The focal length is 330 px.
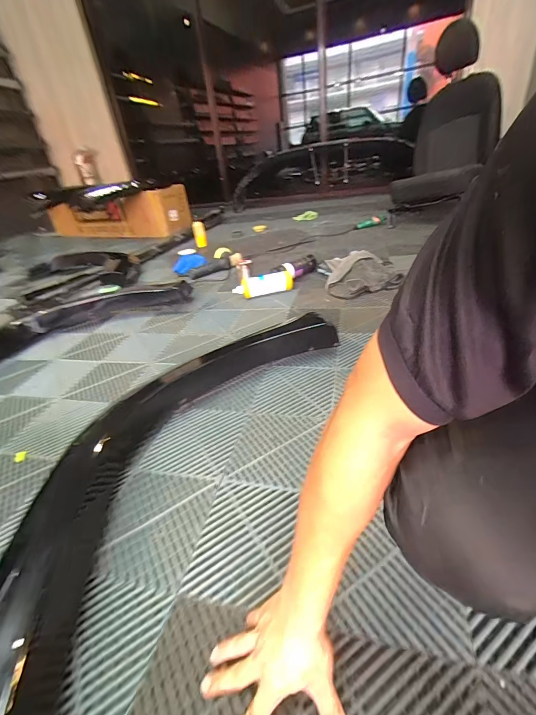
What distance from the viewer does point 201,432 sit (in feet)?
2.508

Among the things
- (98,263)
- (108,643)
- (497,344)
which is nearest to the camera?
(497,344)

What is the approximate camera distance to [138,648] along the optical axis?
0.438 meters

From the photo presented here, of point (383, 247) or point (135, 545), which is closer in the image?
point (135, 545)

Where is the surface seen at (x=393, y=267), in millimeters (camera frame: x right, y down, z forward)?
(533, -381, 1392)

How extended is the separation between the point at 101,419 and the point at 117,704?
19.56 inches

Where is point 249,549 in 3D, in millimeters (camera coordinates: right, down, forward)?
(-31, 312, 531)

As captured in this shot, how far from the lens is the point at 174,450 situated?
2.397 ft

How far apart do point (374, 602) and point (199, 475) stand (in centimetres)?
36.8

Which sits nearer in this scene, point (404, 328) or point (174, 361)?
point (404, 328)

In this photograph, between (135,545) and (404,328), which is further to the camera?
(135,545)

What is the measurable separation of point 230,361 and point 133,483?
14.21 inches

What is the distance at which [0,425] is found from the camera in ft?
2.882

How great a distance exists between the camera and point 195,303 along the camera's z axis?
4.618 feet

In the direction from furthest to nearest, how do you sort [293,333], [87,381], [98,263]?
[98,263] → [87,381] → [293,333]

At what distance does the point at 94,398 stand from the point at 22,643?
1.848ft

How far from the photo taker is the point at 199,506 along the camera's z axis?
1.985 ft

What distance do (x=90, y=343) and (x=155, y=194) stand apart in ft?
5.241

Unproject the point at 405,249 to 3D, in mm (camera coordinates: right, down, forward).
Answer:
(679, -533, 1612)

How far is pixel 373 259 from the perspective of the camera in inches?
54.63

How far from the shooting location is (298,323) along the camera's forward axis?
3.031 ft

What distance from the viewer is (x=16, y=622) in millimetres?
493

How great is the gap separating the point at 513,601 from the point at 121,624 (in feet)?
1.629
